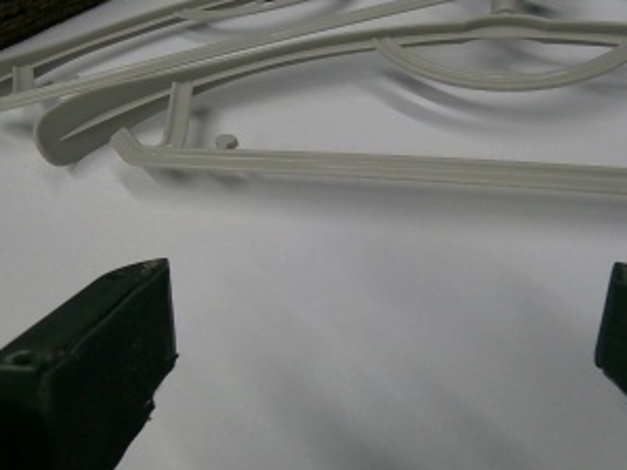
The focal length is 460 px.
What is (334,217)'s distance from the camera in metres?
0.19

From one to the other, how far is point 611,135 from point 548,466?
14.3cm

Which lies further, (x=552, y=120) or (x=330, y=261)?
(x=552, y=120)

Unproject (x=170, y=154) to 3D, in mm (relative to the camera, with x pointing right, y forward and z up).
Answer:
(-62, 202, 35)

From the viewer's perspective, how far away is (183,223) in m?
0.20

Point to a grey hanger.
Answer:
(441, 168)

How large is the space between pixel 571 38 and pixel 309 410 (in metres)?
0.20

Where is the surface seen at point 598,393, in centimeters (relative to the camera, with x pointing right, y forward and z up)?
(8.3, 12.6, -4.6)

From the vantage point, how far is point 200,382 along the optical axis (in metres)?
0.15

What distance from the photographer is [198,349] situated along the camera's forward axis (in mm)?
160

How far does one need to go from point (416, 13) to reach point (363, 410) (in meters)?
0.24

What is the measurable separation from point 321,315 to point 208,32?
0.23 m

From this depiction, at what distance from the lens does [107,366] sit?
0.07 metres

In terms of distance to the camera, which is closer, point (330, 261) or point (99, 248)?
point (330, 261)

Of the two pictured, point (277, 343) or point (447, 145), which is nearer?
point (277, 343)

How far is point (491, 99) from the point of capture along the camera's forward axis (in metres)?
0.22

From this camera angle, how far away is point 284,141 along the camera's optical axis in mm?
224

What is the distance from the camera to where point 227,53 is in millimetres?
238
